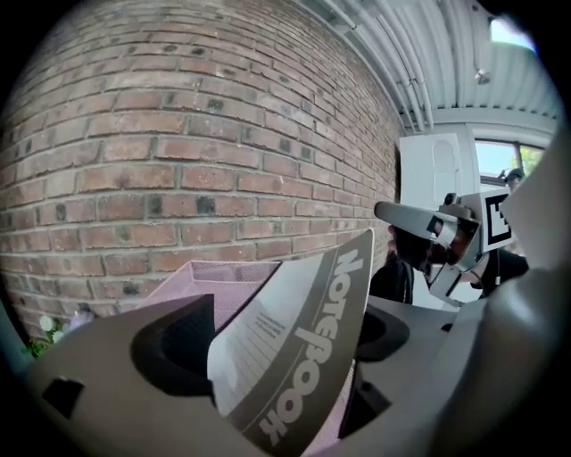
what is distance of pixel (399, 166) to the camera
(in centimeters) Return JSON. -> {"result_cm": 111.8}
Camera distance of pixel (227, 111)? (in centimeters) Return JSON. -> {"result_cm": 24.1}
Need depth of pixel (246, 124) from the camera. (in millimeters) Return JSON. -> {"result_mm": 274}
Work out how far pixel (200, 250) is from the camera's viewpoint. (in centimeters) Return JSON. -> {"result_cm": 27.0}
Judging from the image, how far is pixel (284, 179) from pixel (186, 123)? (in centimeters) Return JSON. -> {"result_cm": 27.3}
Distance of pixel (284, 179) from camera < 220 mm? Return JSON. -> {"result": false}
